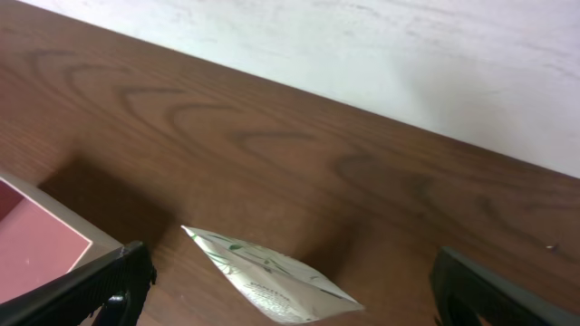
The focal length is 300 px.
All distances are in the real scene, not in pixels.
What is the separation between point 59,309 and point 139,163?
34.9cm

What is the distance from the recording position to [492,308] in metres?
0.067

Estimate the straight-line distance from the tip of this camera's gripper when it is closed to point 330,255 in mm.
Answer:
232

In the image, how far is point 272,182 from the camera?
0.356m

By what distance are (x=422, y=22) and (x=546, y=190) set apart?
0.247m

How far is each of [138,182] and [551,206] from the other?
482 millimetres

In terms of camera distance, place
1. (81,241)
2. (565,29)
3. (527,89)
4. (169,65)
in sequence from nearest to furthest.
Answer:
(565,29) < (527,89) < (81,241) < (169,65)

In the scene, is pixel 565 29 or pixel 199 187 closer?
pixel 565 29

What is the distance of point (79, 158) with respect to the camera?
1.265 feet

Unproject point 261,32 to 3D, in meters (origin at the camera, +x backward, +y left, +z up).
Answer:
(-0.355, 0.031, 0.157)

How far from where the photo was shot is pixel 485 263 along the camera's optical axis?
0.301 meters

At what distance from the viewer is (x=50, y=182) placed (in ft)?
1.215

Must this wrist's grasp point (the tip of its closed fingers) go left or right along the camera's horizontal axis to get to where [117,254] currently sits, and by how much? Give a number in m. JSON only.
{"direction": "left", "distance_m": 0.046}

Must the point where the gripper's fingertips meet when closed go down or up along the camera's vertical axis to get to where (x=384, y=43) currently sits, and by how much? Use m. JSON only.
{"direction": "up", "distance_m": 0.155}

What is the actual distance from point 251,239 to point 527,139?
327 mm

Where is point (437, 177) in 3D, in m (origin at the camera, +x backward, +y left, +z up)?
(-0.348, -0.178, -0.018)

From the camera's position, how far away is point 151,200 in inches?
13.87

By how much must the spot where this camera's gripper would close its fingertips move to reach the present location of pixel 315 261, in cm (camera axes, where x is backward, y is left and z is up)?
(-21.6, -3.0, -7.1)

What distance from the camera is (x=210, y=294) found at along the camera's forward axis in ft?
0.988

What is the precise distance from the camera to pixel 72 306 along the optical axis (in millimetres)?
63

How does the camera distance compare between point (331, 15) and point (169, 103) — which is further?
point (169, 103)

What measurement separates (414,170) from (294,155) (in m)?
0.146

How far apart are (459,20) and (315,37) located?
14.1 cm

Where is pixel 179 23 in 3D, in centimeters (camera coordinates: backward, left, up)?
(-40.8, 15.0, 19.2)

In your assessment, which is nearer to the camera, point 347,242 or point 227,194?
point 347,242

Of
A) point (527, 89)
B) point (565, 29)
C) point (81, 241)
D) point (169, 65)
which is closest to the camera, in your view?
point (565, 29)

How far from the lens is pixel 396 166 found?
0.357 meters
